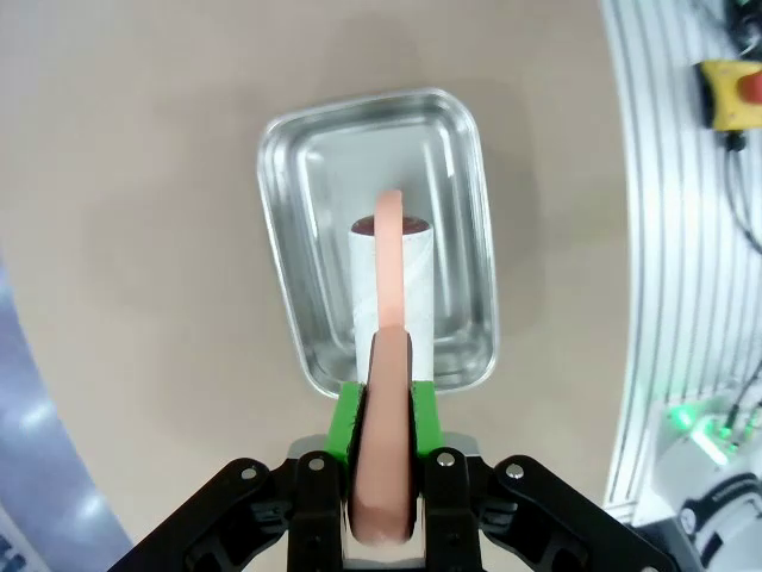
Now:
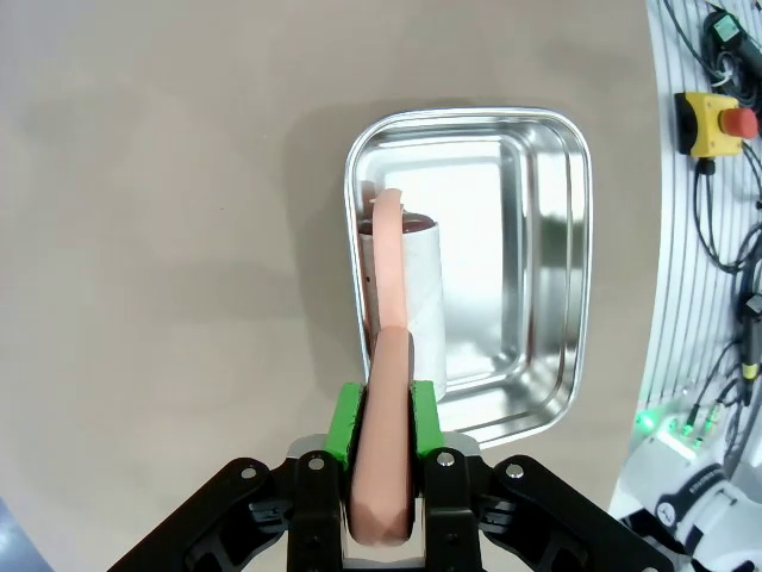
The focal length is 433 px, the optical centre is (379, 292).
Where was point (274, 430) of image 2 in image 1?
[257, 377]
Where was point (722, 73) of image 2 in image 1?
[748, 39]
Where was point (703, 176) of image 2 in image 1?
[732, 152]
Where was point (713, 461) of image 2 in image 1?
[747, 470]
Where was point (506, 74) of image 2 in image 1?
[431, 66]
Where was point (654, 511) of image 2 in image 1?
[677, 517]
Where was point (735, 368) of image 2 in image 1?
out of view
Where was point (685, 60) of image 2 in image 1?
[705, 28]
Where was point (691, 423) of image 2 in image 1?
[729, 426]
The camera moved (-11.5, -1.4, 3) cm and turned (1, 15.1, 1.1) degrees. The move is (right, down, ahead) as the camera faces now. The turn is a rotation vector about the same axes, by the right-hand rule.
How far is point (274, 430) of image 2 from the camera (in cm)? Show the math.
Match in image 1: (257, 377)
Lens distortion: too large to triangulate
Depth: about 27.4 cm
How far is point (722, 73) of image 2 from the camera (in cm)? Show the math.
Match in image 1: (748, 39)
Lens distortion: too large to triangulate
Depth: about 38.6 cm
